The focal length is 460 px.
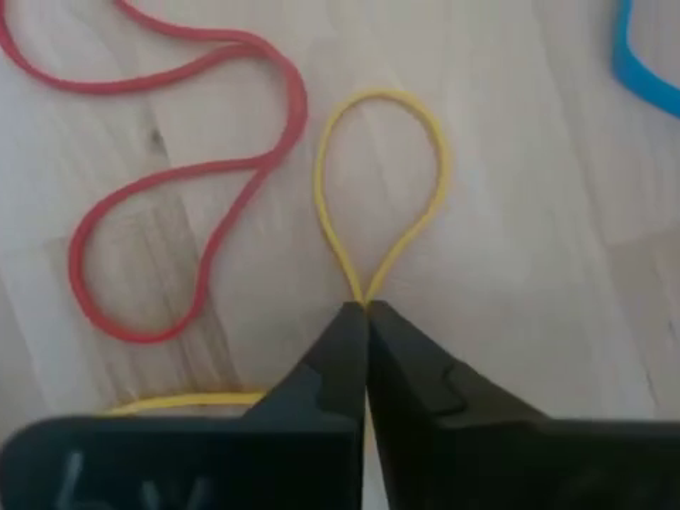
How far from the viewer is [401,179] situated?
99 millimetres

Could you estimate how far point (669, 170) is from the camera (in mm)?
103

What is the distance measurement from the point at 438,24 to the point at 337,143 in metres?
0.03

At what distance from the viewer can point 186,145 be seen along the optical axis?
0.314 feet

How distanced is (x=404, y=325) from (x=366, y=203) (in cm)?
2.7

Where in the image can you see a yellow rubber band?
(380, 184)

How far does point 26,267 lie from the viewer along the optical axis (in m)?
0.10

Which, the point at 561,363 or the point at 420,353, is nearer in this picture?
the point at 420,353

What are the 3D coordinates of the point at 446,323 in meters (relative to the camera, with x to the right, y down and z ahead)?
(0.023, 0.015, 0.101)

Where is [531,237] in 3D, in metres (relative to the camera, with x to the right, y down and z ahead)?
(0.041, -0.004, 0.102)

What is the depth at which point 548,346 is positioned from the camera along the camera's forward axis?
103mm

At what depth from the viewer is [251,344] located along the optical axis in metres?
0.10

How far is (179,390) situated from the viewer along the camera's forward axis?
98mm

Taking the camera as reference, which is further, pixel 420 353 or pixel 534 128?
pixel 534 128

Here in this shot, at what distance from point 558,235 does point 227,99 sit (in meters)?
0.08

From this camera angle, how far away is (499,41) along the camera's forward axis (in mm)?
99
